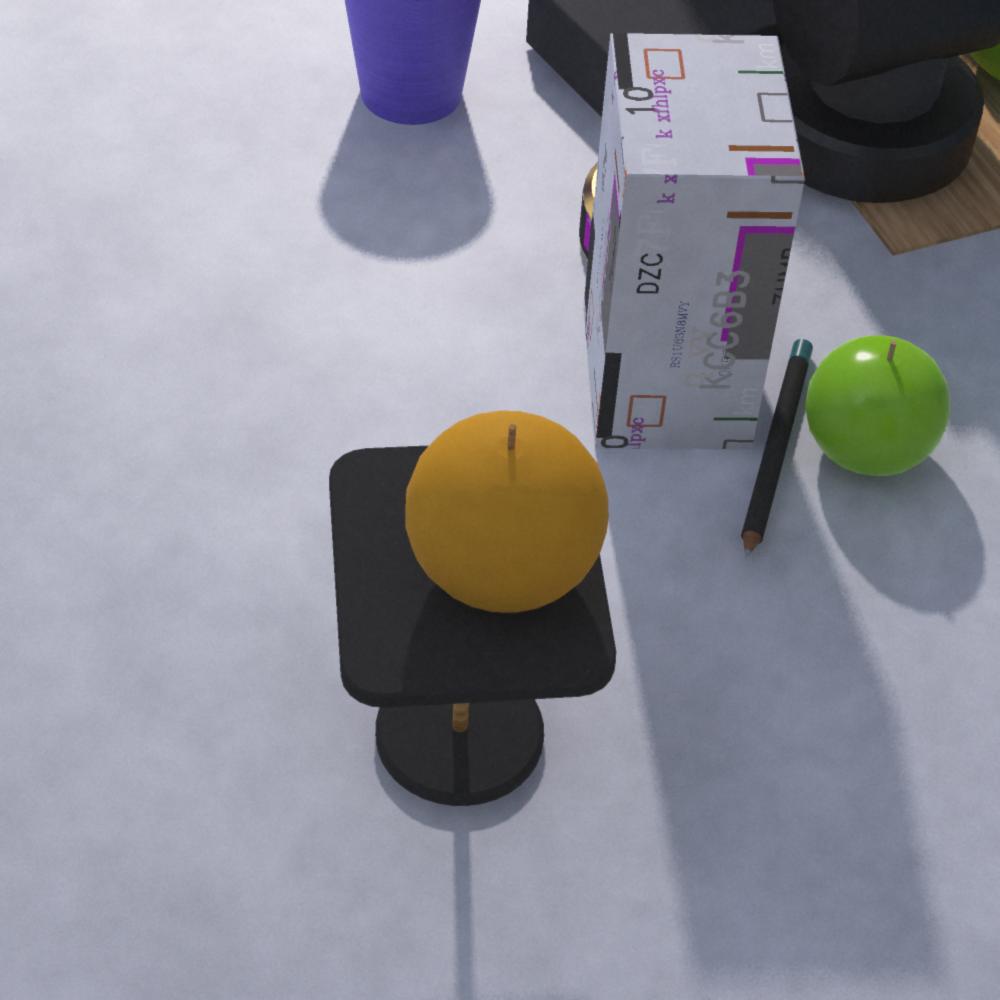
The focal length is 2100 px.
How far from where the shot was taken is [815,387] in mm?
918

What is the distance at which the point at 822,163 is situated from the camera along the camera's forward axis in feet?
3.424

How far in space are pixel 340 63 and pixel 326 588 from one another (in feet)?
1.171

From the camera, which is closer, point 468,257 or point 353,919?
point 353,919

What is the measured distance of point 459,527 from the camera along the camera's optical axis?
69.6cm

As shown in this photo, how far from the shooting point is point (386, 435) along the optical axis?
37.12 inches

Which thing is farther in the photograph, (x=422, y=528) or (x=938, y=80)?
(x=938, y=80)

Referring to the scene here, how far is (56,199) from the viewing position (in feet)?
3.403

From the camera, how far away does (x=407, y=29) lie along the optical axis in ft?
3.384

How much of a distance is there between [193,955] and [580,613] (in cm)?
19.1

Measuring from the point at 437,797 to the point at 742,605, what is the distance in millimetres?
164

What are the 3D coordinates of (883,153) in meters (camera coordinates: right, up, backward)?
(0.188, 0.170, -1.031)

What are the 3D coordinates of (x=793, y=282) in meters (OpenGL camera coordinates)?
(0.142, 0.106, -1.021)

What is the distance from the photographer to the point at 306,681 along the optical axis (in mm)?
852

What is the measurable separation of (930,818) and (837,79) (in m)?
0.373

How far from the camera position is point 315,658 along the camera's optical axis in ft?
2.821

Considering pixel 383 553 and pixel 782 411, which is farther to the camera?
pixel 782 411
